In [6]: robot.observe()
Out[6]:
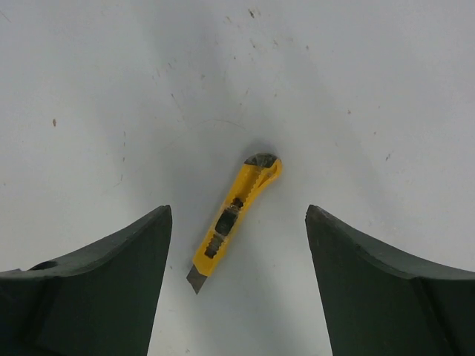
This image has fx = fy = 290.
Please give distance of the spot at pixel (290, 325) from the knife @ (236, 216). 110mm
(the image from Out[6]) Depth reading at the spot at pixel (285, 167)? 259mm
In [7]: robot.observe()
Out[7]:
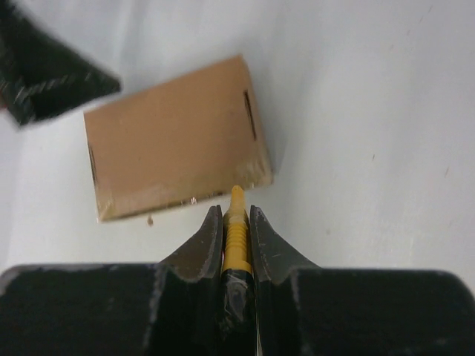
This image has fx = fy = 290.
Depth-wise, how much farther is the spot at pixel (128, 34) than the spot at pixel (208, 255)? 287mm
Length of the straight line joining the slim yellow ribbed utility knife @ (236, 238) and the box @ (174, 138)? 220mm
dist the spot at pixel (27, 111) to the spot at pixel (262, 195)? 215mm
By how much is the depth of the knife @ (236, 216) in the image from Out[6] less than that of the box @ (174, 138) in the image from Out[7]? 51mm
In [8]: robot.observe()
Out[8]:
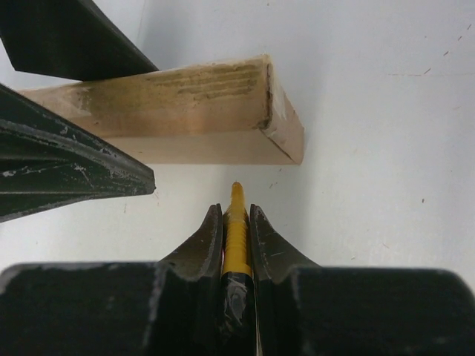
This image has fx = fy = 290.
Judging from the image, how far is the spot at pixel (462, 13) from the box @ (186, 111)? 241mm
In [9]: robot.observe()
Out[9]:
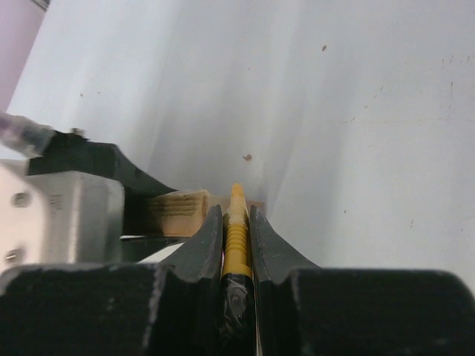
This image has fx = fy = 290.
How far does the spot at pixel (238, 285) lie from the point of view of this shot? 88mm
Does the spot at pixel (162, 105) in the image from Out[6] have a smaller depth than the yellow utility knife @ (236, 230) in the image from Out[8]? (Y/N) N
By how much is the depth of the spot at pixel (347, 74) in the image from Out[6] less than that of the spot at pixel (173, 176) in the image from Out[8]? 46mm
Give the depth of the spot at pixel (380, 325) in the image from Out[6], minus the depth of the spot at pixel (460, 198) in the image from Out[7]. -188mm
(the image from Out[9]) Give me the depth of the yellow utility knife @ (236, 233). 116mm
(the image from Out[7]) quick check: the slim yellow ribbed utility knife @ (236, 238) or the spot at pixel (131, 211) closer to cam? the slim yellow ribbed utility knife @ (236, 238)
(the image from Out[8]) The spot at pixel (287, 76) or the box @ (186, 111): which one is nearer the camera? the box @ (186, 111)
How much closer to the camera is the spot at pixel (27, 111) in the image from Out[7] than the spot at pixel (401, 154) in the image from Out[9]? 98mm
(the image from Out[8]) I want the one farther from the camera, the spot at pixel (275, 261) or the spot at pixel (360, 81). the spot at pixel (360, 81)
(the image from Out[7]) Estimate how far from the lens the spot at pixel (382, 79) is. 283mm
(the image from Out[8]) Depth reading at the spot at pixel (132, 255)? 290mm
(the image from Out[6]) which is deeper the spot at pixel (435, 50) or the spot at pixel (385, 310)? the spot at pixel (435, 50)
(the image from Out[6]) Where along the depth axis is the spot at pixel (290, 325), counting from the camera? 259mm
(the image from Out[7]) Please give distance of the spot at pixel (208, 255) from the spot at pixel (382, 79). 276mm
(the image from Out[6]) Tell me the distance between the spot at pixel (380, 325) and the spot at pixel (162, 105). 271mm
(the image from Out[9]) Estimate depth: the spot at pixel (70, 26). 628mm
